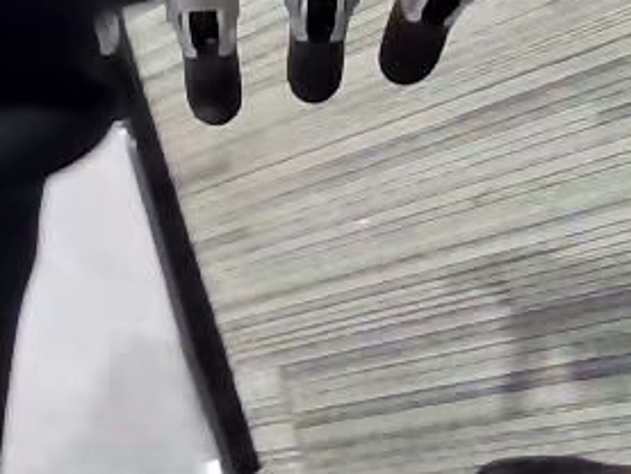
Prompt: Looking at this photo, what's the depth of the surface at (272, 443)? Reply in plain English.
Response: The depth is 70.6 cm.

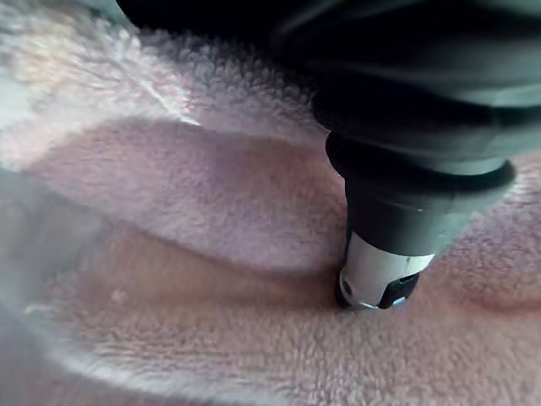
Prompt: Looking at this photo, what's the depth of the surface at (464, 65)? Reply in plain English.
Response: The depth is 4.5 cm.

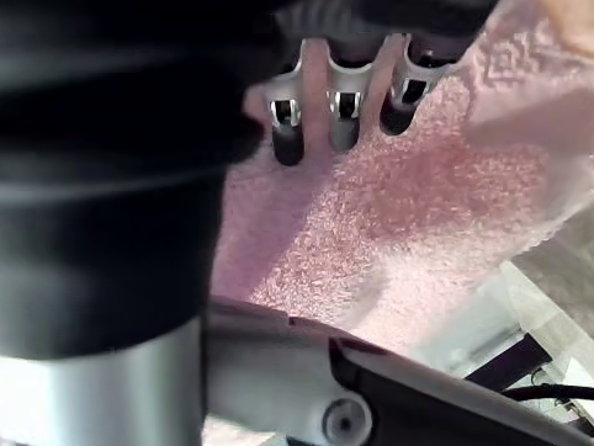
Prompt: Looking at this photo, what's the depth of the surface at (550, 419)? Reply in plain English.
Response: The depth is 10.7 cm.

